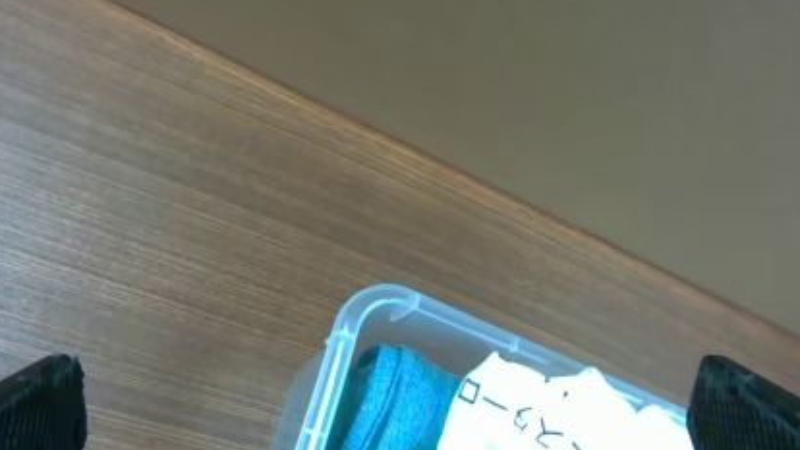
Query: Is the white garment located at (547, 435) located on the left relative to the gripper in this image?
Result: No.
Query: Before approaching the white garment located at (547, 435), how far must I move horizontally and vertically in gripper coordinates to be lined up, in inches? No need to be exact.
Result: 3 in to the right, 7 in down.
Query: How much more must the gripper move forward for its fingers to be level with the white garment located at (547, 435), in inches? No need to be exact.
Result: 5 in.
